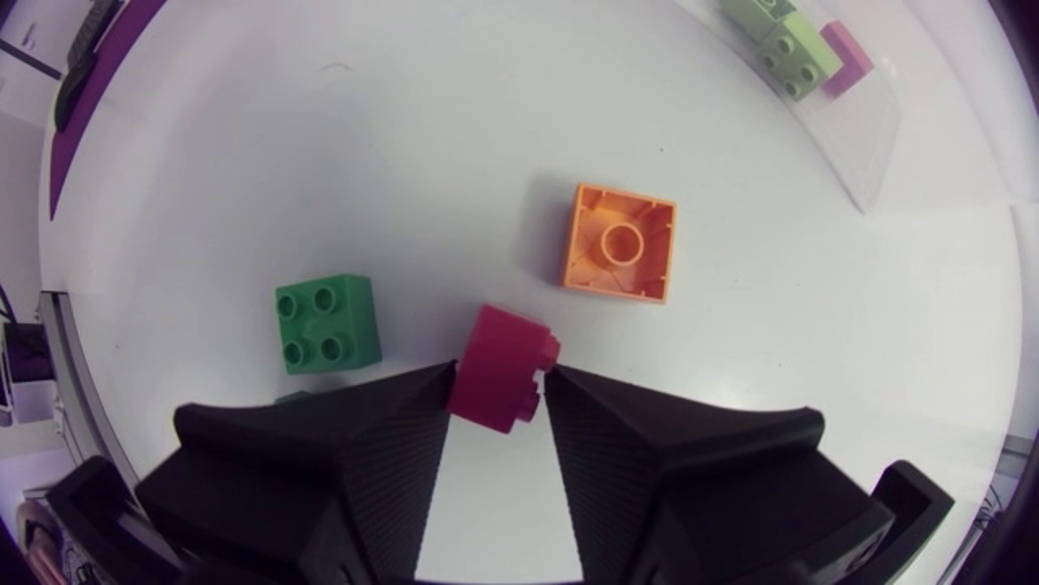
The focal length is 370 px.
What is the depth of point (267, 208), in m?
0.137
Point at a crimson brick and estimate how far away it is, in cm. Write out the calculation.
Location: (502, 371)
Endpoints: (463, 356), (538, 385)
Span in pixels = √((538 - 463)² + (385 - 356)²) = 80 px
Physical span ≈ 2.2 cm
Depth = focal length × physical span / span in pixels = 370 × 2.2 / 80 = 10.2 cm
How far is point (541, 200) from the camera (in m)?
0.129
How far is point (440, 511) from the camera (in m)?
0.122
